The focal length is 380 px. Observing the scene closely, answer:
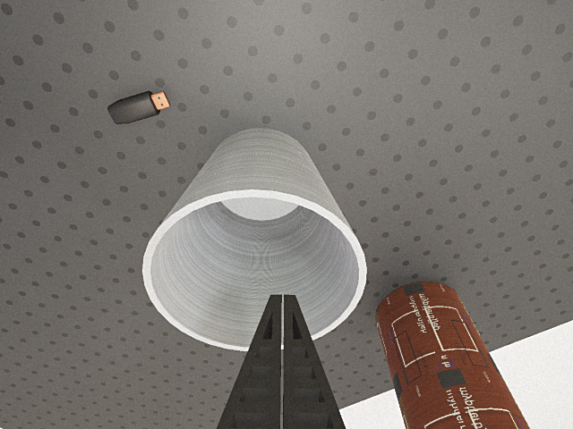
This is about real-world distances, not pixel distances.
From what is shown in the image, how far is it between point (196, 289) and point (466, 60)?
17.8cm

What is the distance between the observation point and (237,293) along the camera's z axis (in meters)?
0.199

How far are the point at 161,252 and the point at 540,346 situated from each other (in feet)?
1.124

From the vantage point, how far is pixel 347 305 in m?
0.166

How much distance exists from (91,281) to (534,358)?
383mm

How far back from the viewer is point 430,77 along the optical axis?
0.197m

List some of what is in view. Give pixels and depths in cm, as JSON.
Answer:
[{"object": "cup", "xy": [253, 244], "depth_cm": 22.6}, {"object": "plug", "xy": [138, 107], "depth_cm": 19.3}, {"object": "can", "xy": [441, 363], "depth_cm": 22.5}]

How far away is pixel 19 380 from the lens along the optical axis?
1.113ft

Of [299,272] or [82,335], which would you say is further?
[82,335]

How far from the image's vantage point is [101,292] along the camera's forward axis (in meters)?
0.280

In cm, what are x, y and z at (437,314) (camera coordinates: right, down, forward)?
(10.1, 6.7, 25.3)

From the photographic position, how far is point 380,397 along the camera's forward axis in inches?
14.75

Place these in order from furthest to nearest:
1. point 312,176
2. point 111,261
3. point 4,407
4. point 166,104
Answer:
1. point 4,407
2. point 111,261
3. point 166,104
4. point 312,176

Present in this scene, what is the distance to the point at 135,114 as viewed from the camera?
7.69 inches

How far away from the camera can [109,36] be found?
7.14 inches

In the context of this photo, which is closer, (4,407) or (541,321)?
(541,321)

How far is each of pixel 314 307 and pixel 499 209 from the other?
0.486 feet

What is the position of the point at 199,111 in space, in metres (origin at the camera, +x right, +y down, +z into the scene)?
(-0.047, -0.056, 0.204)
